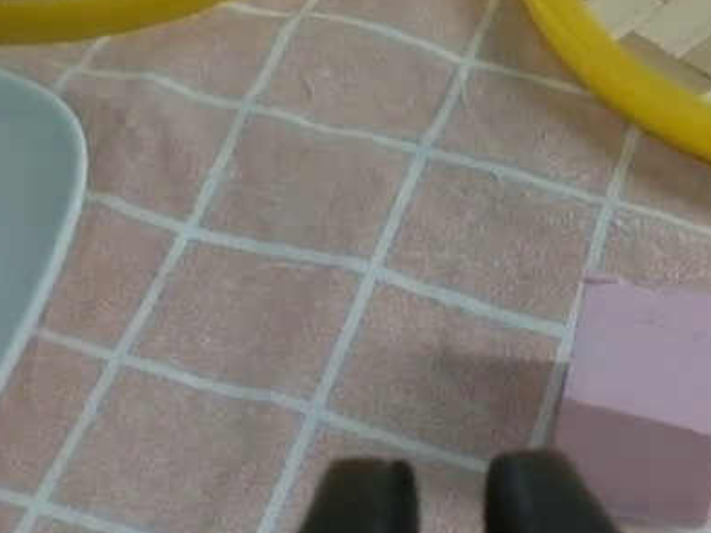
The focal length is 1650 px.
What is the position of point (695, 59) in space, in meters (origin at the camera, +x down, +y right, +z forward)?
(-0.054, 0.089, 0.428)

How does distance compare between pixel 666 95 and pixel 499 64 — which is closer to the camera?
pixel 666 95

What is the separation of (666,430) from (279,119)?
0.144 metres

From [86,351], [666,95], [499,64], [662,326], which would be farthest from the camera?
[499,64]

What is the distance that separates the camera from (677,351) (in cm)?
33.7

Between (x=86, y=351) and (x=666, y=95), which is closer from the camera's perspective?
(x=86, y=351)

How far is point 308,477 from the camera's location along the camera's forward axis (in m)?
0.358

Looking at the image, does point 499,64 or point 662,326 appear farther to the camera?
point 499,64

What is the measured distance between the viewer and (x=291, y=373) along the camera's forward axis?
14.75 inches

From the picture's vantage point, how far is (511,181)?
410mm

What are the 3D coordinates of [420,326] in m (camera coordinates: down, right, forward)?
(0.014, 0.015, 0.382)

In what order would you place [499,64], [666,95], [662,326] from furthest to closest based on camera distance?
[499,64], [666,95], [662,326]

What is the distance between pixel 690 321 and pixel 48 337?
14.5 cm

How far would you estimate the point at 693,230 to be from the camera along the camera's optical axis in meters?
0.400

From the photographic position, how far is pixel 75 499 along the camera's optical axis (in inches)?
14.00

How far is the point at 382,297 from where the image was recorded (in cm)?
38.8

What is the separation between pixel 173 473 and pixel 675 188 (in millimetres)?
143

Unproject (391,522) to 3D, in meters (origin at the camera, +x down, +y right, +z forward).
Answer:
(0.016, 0.002, 0.104)

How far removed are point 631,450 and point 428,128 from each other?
0.118 metres

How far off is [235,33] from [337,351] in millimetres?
108

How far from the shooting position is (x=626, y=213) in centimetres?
40.3

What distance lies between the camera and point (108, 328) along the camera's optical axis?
0.383m

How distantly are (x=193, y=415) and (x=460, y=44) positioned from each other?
133mm
